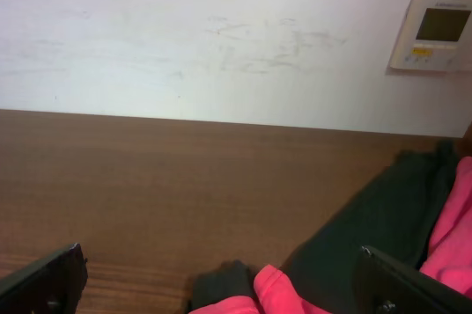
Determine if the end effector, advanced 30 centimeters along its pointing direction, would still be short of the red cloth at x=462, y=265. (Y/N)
N
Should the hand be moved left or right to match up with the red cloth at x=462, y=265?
right
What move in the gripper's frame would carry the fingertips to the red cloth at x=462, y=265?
right: 25.6 centimeters, down: 15.9 centimeters and forward: 15.3 centimeters
